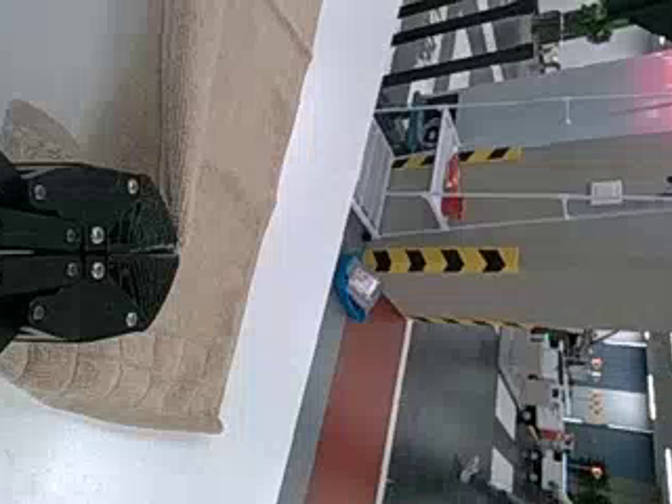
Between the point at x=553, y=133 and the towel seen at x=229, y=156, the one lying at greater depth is the point at x=553, y=133.
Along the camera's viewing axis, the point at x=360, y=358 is 251 cm out.
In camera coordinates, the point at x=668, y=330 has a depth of 234 cm.
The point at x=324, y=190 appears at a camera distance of 56 cm.
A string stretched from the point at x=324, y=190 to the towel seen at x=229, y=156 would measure 17 cm.
